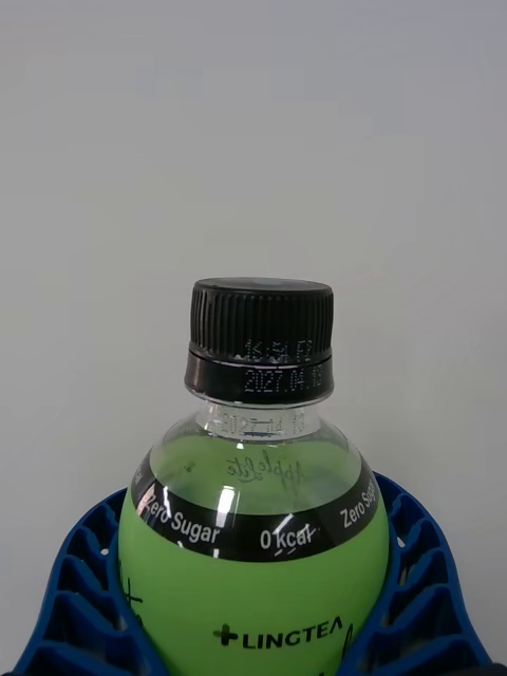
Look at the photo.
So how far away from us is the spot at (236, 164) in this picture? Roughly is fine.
27 cm.
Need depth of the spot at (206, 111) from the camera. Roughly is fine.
28 cm.
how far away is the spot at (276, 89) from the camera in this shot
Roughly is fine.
28 cm.
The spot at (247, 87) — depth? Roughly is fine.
28 cm.
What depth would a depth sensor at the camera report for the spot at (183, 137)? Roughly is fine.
28 cm.
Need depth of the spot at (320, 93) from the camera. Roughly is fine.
27 cm.
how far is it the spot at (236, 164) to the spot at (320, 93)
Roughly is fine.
7 cm.
